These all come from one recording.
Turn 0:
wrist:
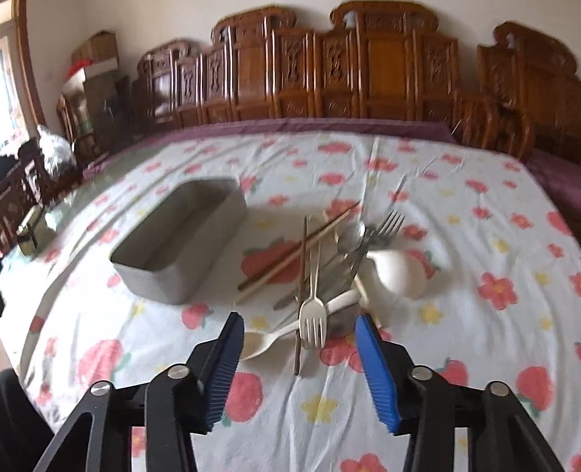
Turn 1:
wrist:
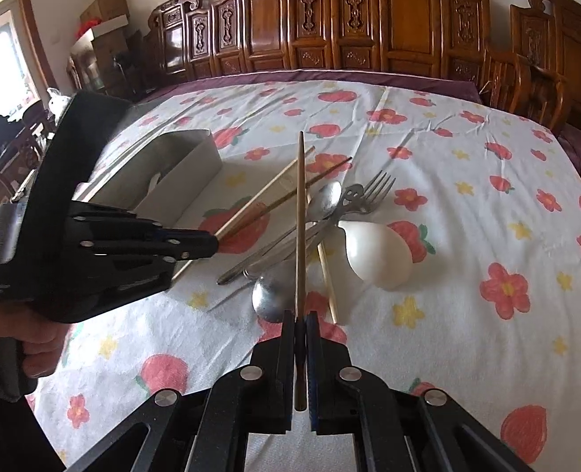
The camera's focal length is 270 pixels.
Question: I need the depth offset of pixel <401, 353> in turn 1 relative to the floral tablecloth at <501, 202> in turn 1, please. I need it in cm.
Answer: Close to -7.8 cm.

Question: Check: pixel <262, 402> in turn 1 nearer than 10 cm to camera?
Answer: Yes

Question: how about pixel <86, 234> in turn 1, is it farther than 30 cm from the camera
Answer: No

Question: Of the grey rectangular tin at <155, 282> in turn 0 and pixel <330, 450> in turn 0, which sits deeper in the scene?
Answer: Farther: the grey rectangular tin at <155, 282> in turn 0

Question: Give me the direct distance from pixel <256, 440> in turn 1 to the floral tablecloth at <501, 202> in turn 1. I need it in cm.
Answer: I get 33.4 cm.

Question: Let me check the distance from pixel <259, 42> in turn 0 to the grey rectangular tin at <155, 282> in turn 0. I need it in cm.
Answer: Roughly 142.6 cm in a straight line.

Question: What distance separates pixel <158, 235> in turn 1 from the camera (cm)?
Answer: It's 18.2 cm away.

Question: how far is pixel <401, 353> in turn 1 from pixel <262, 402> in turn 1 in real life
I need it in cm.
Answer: ~13.4 cm

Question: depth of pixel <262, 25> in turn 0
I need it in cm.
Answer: Depth: 113.3 cm.

